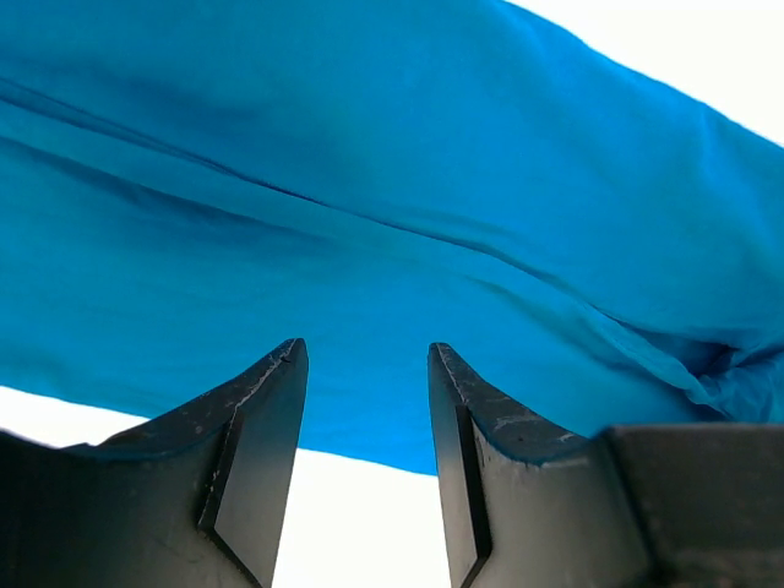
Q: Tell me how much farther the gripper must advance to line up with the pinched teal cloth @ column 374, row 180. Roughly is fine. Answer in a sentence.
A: The remaining forward travel before the fingers are even with the pinched teal cloth @ column 374, row 180 is 7 centimetres.
